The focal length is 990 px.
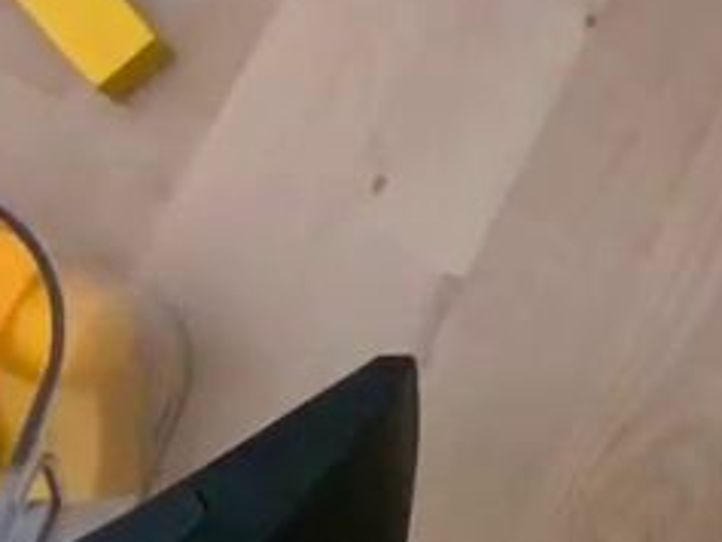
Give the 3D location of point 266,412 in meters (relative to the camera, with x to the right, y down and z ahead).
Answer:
(-0.027, 0.042, 0.309)

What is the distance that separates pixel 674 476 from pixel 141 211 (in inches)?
7.18

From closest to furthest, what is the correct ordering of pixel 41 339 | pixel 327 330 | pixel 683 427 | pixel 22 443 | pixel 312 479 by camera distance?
pixel 312 479
pixel 22 443
pixel 41 339
pixel 683 427
pixel 327 330

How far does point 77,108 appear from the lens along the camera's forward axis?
333 mm

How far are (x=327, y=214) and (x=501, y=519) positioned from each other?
10.7 cm

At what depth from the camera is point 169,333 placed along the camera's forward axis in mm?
317

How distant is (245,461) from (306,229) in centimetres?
23.4

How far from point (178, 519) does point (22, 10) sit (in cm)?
30.1

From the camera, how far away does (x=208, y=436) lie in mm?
311

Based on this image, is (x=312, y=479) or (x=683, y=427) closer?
(x=312, y=479)

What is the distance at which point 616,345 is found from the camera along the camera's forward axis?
0.29 meters

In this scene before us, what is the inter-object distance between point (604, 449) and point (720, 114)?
110 millimetres

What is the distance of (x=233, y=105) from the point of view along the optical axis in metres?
0.32

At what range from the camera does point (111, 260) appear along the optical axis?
1.064ft

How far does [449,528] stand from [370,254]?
8.6 centimetres

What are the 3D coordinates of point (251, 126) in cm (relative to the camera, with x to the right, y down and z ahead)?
(-3.3, -4.6, 32.2)

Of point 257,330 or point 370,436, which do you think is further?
point 257,330

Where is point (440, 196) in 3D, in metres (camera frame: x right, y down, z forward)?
(0.025, -0.023, 0.308)

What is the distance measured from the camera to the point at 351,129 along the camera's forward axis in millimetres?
316

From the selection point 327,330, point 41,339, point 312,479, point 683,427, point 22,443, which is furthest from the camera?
point 327,330

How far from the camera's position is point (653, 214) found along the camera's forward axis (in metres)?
0.29

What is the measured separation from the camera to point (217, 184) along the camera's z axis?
0.32 m
